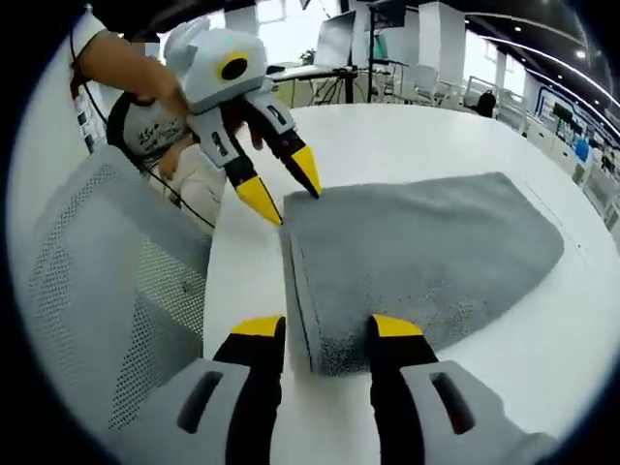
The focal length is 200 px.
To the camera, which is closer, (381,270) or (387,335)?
(387,335)

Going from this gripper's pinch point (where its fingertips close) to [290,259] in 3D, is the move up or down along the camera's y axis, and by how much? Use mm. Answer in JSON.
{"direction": "up", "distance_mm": 24}

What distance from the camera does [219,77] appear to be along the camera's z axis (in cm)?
11.4

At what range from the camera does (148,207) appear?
0.145 metres

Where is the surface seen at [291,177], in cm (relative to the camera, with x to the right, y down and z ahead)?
(-4.0, -6.8, 28.3)

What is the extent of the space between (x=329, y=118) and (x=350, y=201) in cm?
34.6

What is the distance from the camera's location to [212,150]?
158 mm

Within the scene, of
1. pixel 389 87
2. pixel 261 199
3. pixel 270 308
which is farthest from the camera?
pixel 389 87

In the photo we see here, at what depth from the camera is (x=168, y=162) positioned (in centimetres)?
51.8

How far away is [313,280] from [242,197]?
0.096 meters

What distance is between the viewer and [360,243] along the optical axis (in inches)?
7.43

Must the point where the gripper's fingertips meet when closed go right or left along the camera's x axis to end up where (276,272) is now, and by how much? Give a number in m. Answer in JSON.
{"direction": "left", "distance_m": 0.050}

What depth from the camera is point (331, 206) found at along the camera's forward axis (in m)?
0.226

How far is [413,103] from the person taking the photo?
253.1 cm

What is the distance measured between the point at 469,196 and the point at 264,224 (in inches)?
10.99

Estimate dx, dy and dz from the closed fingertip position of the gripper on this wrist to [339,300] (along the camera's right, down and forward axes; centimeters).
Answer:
(0.5, 0.4, 2.4)

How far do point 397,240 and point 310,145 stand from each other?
24.9 cm

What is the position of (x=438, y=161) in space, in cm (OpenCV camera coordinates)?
(21.2, -11.4, 30.5)

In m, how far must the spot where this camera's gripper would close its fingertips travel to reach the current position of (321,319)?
0.023

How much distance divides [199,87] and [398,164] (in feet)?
0.949

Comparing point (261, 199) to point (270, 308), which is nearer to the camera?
point (270, 308)

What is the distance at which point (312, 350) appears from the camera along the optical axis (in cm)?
12.6

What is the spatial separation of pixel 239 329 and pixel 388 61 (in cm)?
201.0

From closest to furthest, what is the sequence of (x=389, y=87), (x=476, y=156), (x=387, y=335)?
1. (x=387, y=335)
2. (x=476, y=156)
3. (x=389, y=87)

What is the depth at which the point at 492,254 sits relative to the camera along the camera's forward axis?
0.538 ft

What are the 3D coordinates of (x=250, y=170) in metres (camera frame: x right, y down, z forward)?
(-0.061, -0.049, 0.170)
